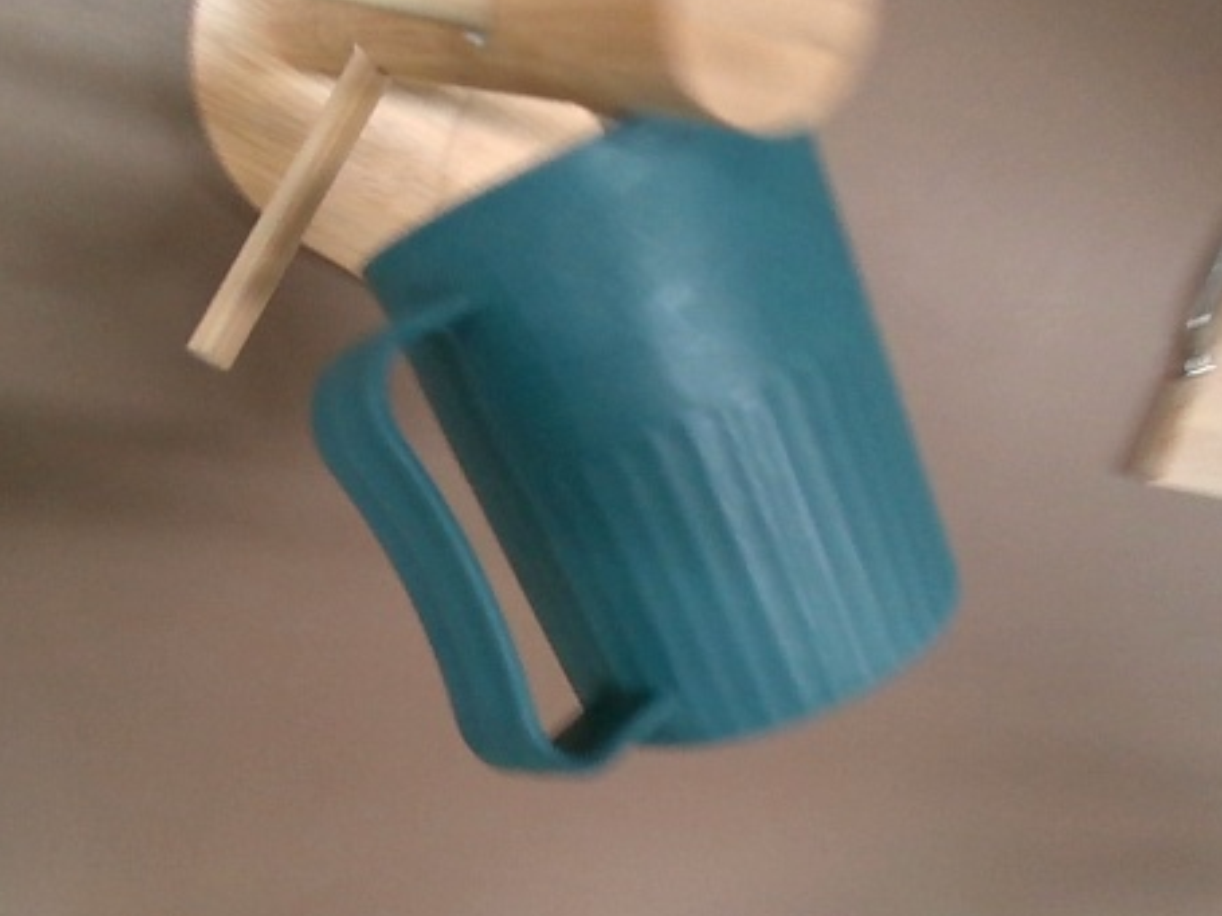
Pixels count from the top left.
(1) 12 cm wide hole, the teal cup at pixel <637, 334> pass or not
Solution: Yes.
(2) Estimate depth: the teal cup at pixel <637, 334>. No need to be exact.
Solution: 15 cm.
